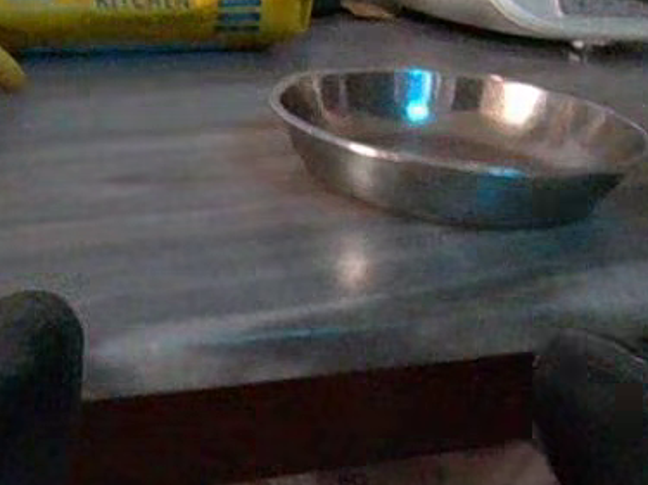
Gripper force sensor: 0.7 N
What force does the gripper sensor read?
The gripper force sensor reads 0.7 N.
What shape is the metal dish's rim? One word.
Round
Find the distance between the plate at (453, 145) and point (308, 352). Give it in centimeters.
Approx. 17.1 cm
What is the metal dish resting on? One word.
Countertop
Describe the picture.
A shiny metal dish sits on a grey streaked surface, with a yellow package and a white object behind it and dark gripper fingers at the lower corners.
